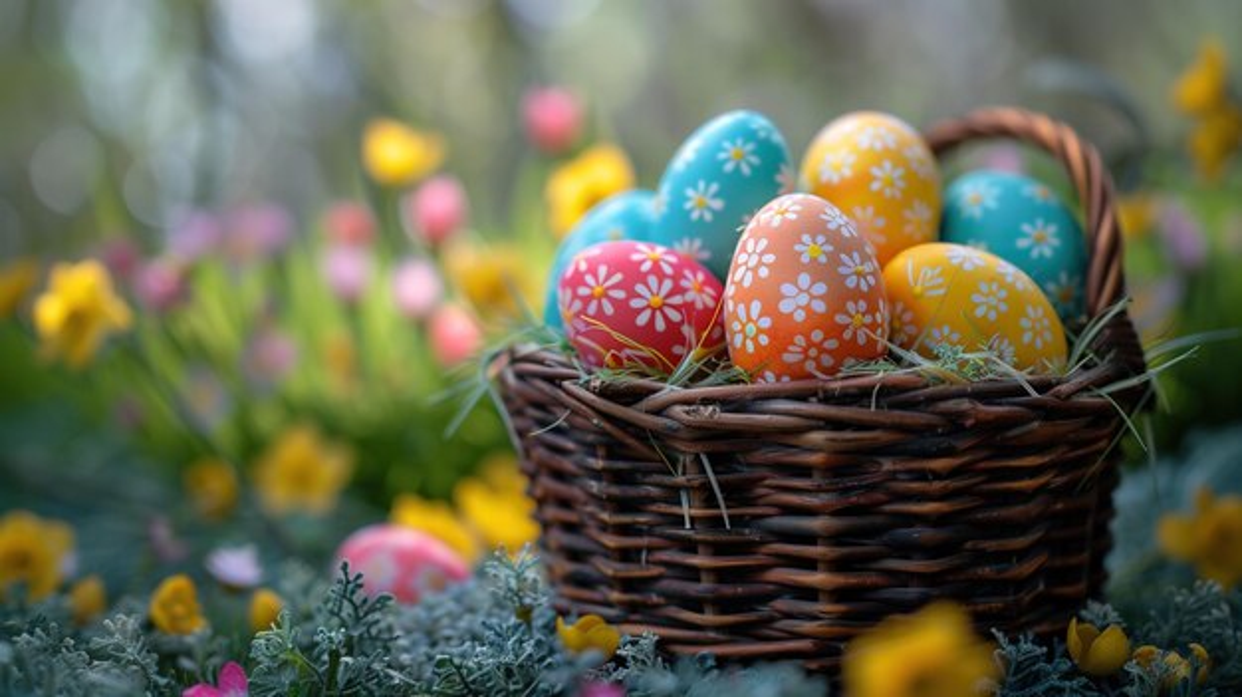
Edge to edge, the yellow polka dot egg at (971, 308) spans 37 mm.
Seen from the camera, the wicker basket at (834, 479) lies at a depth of 500 mm.
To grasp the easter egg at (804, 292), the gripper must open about 47 mm.
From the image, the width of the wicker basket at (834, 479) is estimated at 181 mm.
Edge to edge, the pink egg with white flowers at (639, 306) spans 38 mm.
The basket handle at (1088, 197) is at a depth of 578 mm.
